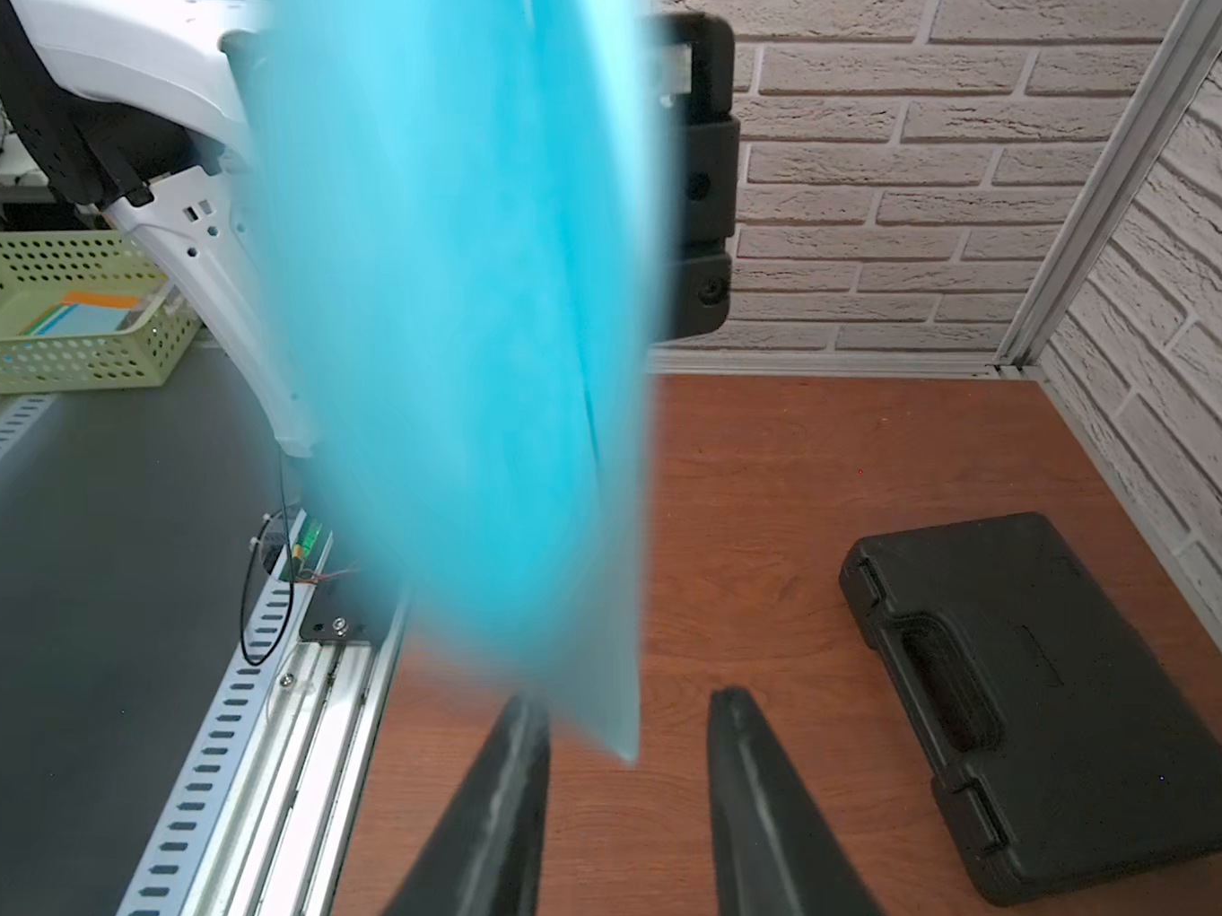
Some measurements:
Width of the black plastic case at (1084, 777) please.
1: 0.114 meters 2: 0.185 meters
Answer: 2
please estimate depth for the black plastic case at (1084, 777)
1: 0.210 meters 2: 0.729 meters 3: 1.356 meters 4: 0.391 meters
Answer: 4
